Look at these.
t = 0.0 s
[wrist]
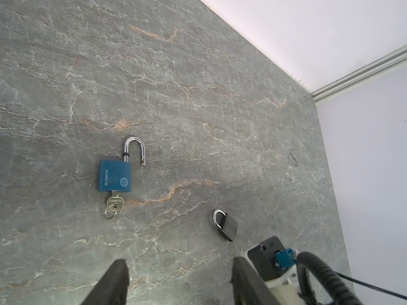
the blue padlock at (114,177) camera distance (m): 0.220
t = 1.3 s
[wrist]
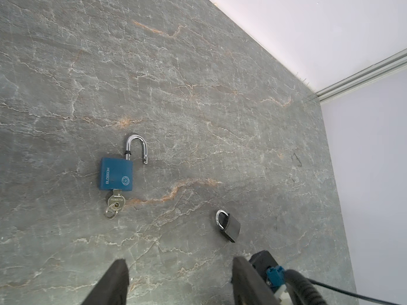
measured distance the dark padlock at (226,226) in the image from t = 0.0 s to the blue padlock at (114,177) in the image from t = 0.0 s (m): 0.191
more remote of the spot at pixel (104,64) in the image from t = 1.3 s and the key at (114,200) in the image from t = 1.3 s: spot at pixel (104,64) in the image from t = 1.3 s
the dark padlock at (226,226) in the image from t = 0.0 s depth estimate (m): 0.322
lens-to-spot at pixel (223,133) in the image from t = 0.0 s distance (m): 0.398
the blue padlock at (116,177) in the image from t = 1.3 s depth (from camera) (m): 0.215
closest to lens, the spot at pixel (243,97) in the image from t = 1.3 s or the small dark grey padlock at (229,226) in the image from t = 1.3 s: small dark grey padlock at (229,226) in the image from t = 1.3 s
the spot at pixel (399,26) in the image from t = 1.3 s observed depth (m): 0.618
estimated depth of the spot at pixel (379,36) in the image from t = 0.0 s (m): 0.653
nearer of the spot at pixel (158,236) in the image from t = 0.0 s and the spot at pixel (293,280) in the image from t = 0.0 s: spot at pixel (293,280) in the image from t = 0.0 s
